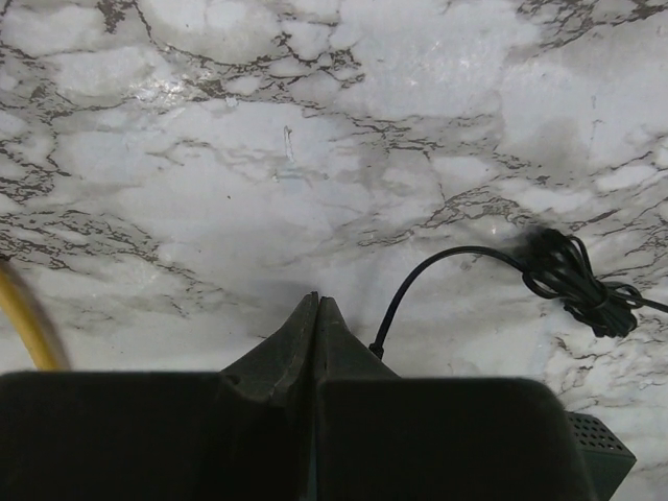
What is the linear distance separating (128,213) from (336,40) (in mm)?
87

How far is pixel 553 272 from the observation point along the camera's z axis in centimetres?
15.2

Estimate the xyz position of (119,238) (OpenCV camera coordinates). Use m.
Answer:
(-0.074, -0.006, 0.138)

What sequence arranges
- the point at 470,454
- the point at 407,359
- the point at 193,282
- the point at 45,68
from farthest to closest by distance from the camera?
the point at 407,359 → the point at 193,282 → the point at 45,68 → the point at 470,454

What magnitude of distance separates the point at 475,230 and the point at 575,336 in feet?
0.247

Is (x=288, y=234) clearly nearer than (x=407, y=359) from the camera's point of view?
Yes

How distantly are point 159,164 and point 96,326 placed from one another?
0.065 metres

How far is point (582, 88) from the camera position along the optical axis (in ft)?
0.463

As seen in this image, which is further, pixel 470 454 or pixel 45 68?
pixel 45 68

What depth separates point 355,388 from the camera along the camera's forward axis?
0.032m

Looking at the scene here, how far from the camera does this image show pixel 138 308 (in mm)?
148

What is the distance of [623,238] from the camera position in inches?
6.52

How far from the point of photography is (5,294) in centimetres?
13.4

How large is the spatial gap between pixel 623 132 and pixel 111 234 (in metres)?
0.186

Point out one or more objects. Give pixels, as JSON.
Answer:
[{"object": "thin black cord", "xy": [433, 259]}, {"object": "yellow cable", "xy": [26, 325]}]

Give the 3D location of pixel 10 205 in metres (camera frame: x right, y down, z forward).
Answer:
(-0.104, -0.016, 0.129)

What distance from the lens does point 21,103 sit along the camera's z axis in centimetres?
12.0

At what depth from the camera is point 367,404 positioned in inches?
1.24
